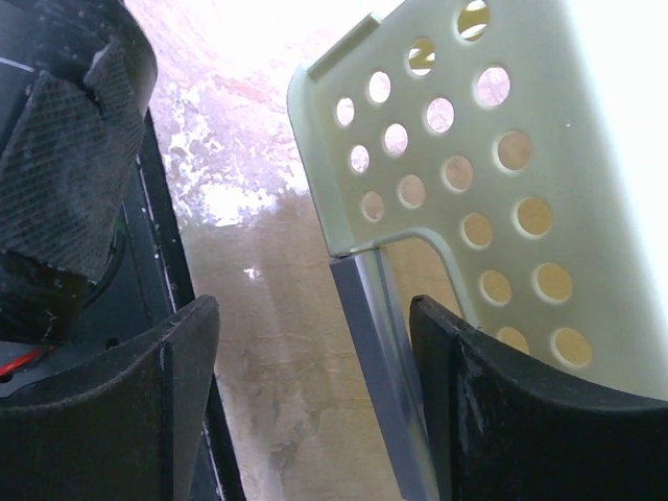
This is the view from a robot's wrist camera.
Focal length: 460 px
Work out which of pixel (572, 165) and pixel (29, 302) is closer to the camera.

The nearer one is pixel (29, 302).

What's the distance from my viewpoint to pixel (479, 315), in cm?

12.4 centimeters.

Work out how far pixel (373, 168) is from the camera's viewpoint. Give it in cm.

That's 13.6 centimeters.

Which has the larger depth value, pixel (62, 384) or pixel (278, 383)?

I'd go with pixel (278, 383).

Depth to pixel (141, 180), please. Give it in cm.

I'd estimate 21.0 centimeters.

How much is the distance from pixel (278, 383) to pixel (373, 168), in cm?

Straight line: 11.7 centimeters.

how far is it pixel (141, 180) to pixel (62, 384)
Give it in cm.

That's roughly 15.3 centimeters.

